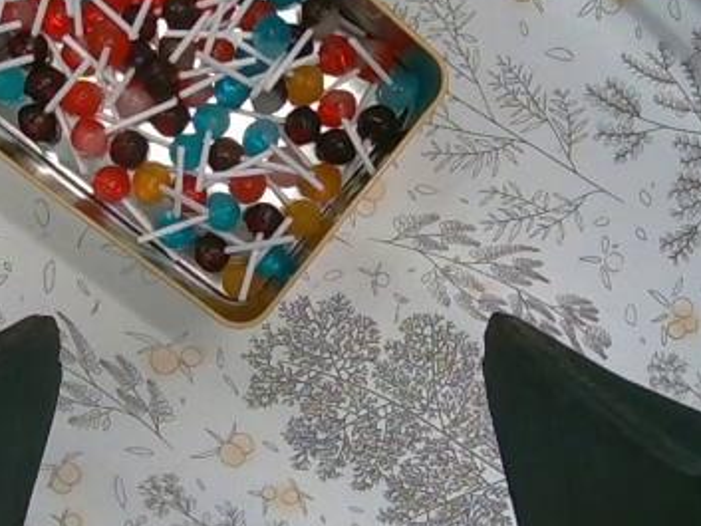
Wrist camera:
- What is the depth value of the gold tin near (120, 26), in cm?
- The gold tin near (120, 26) sits about 26.1 centimetres away.
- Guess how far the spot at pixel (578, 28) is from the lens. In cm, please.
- Maybe 31.5 centimetres.
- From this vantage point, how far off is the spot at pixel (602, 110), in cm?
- The spot at pixel (602, 110) sits about 32.2 centimetres away.
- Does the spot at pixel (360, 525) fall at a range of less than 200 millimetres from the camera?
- No
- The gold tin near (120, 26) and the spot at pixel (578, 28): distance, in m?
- roughly 0.179 metres
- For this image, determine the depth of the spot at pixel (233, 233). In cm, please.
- 29.6 centimetres from the camera.
